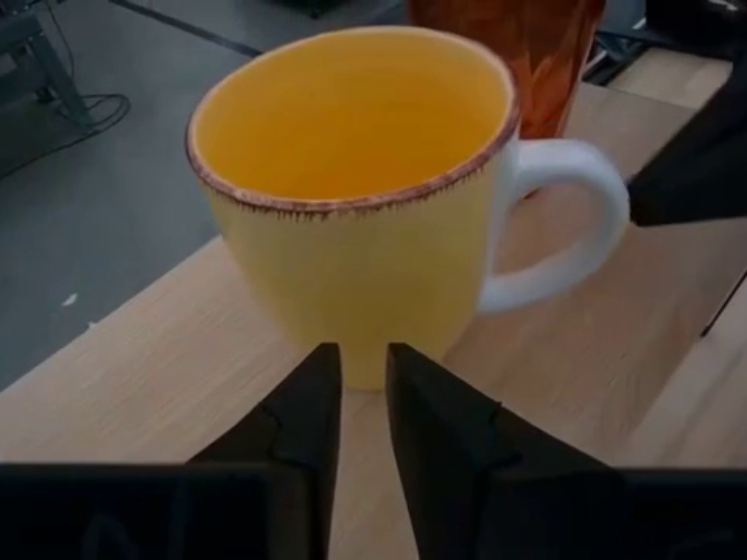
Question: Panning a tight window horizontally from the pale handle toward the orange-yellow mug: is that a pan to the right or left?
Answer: Left

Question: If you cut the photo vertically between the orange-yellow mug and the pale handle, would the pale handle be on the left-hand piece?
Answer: No

